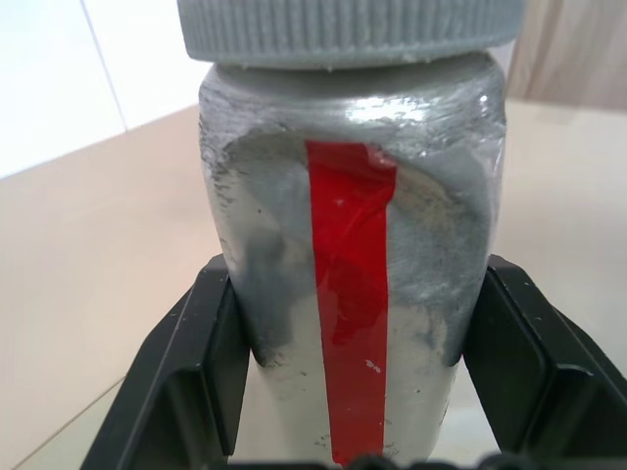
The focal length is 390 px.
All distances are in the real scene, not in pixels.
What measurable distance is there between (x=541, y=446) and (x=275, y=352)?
4.9 centimetres

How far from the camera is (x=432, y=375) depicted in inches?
3.07

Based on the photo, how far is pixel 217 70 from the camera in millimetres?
60

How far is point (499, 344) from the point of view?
0.071m

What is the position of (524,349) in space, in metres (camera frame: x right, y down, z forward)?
(0.035, 0.019, 0.063)

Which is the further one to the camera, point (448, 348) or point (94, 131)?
point (94, 131)

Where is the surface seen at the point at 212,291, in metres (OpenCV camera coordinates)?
(-0.019, 0.010, 0.073)

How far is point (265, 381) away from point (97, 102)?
609 millimetres

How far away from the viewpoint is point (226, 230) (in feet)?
0.217

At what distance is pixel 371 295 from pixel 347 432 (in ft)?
0.131

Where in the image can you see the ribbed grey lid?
(347, 26)

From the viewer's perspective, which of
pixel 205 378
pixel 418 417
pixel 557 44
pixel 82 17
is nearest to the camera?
pixel 205 378

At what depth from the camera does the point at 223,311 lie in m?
0.070

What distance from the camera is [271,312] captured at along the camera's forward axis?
70mm

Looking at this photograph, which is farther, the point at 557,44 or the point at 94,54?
the point at 557,44

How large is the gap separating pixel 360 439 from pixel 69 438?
0.189 metres

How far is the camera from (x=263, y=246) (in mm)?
63

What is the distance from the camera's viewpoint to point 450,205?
0.057m
